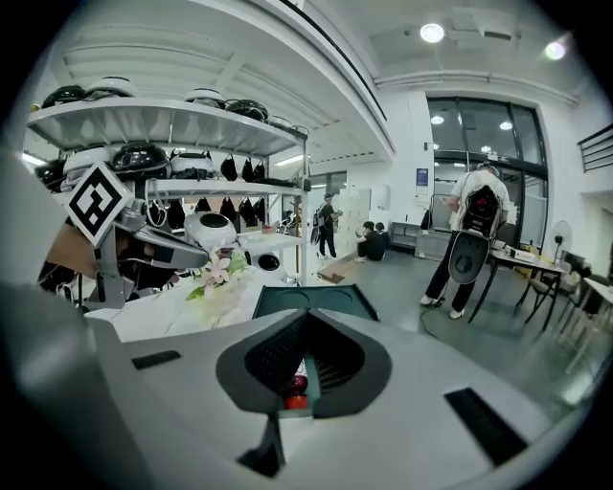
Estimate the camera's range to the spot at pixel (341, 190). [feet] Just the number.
13.2
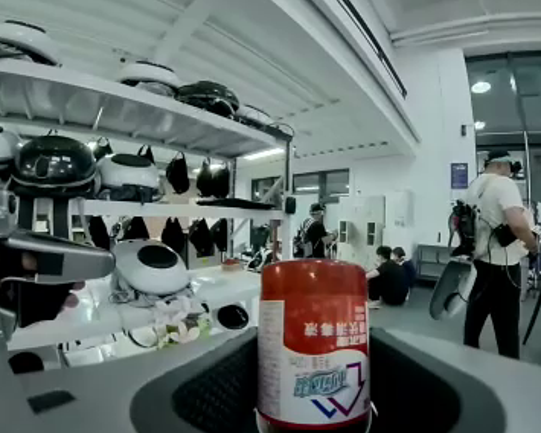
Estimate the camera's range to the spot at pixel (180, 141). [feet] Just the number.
4.7
